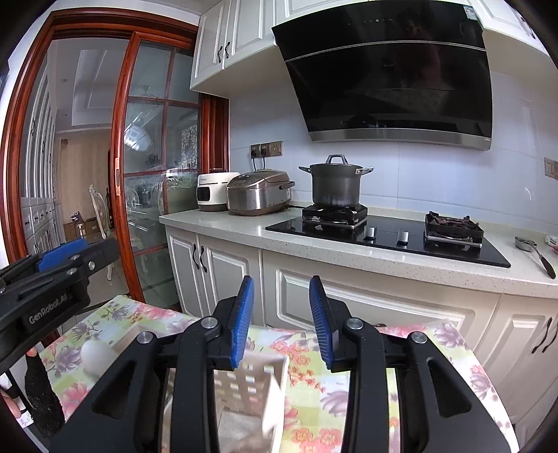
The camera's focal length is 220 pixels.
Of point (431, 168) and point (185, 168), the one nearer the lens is point (431, 168).
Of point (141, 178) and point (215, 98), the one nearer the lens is point (141, 178).
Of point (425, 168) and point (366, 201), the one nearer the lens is point (425, 168).
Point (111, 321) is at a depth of 0.336 meters.
